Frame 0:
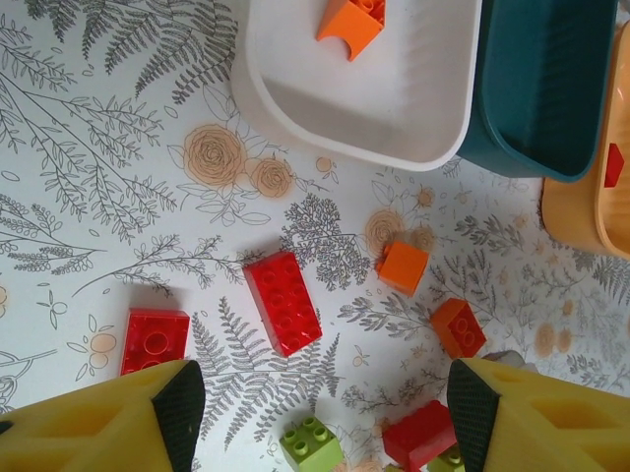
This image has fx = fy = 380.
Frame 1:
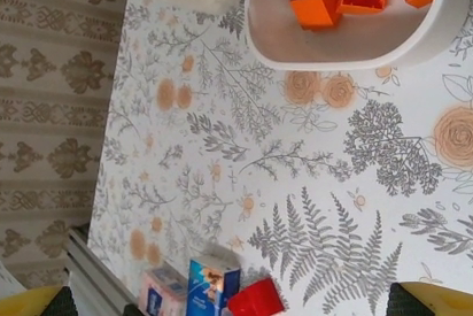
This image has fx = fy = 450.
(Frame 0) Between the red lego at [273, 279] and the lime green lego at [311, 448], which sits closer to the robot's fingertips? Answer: red lego
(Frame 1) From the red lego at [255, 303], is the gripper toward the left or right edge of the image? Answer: left
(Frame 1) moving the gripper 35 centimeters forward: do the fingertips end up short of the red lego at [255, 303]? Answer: No.
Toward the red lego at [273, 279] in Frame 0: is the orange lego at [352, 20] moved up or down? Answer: down
